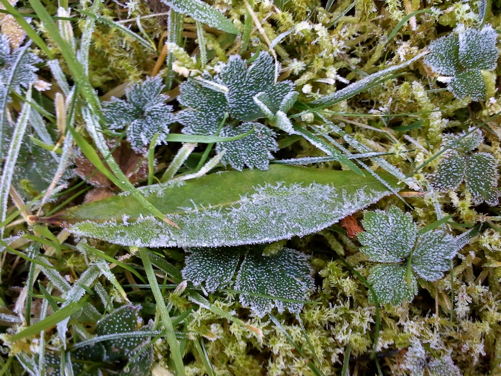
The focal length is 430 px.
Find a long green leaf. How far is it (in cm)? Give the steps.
Location: (229, 207)
Endpoints: (41, 220), (397, 187)
Size in pixels = √((397 - 41)² + (220 - 187)²) = 358 px
Actual size ≈ 8.8 cm
Distance from the camera = focal length · actual size / size in pixels = 430 · 8.8 / 358 = 10.6 cm
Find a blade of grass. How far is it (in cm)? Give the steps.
Location: (50, 320)
Endpoints: (11, 341), (86, 301)
Size in pixels = √((86 - 11)² + (341 - 301)²) = 85 px
Actual size ≈ 2.1 cm
Distance from the camera = focal length · actual size / size in pixels = 430 · 2.1 / 85 = 10.6 cm
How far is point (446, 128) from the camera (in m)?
0.114
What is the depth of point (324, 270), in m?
0.111
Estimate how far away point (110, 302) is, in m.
0.114
